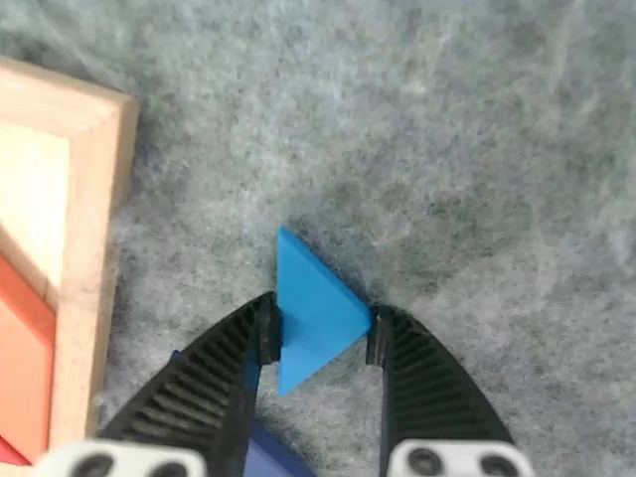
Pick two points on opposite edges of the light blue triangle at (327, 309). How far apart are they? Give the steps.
True size ~ 2.2 cm
Endpoints: (280, 311), (369, 309)
Size in the image = sqrt((369 - 280)**2 + (311 - 309)**2) = 89 px
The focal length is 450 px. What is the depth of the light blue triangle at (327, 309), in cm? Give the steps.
Depth = focal length * true size / size in the image = 450 * 2.2 / 89 = 11.1 cm
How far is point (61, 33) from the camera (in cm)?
9.4
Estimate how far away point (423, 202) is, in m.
0.108
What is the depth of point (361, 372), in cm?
12.8
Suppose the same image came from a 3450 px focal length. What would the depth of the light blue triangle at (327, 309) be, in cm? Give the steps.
Depth = focal length * true size / size in the image = 3450 * 2.2 / 89 = 85.3 cm
